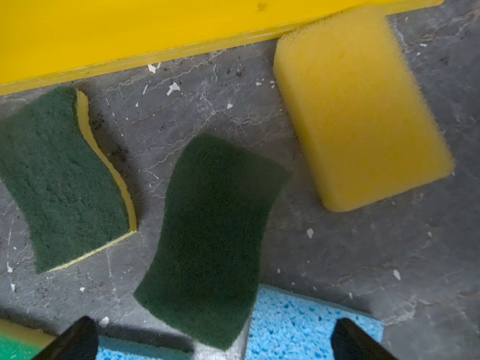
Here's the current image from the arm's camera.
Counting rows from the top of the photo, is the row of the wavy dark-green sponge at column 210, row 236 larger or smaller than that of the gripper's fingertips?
smaller
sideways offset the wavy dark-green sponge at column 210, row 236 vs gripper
0.6 cm to the left
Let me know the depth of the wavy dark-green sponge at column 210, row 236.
approx. 15.4 cm
